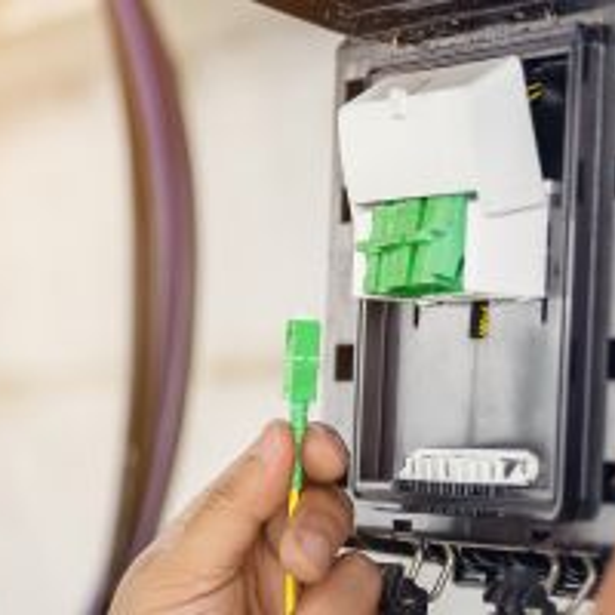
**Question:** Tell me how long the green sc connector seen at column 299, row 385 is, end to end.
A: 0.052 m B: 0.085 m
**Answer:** A

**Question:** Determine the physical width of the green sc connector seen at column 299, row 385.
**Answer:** 0.009 m.

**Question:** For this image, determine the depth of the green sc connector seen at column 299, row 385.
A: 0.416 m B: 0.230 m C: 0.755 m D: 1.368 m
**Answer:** C

